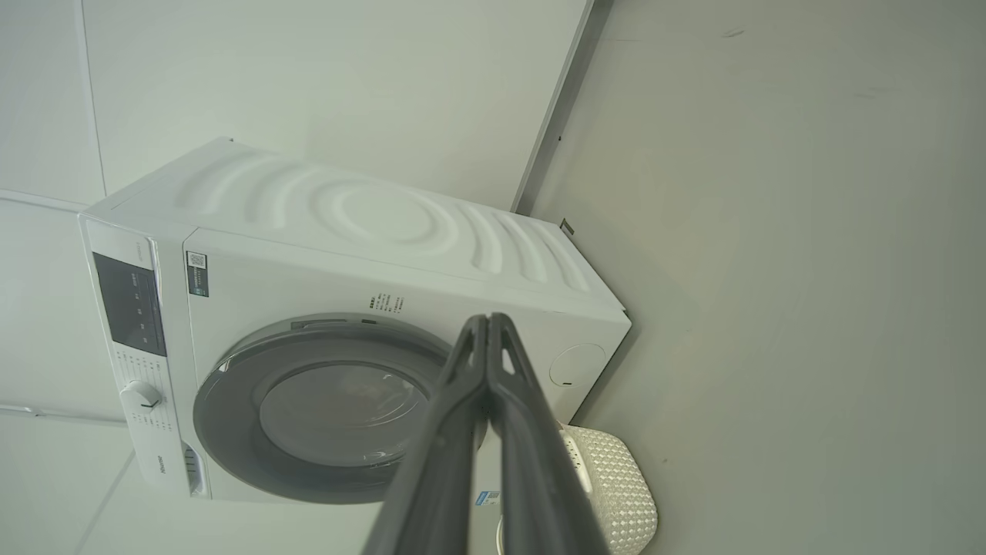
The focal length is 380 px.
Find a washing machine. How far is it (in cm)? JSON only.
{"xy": [296, 276], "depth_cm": 50.6}
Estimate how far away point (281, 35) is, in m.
0.91
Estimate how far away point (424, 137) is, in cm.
107.4
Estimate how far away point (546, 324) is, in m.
0.63
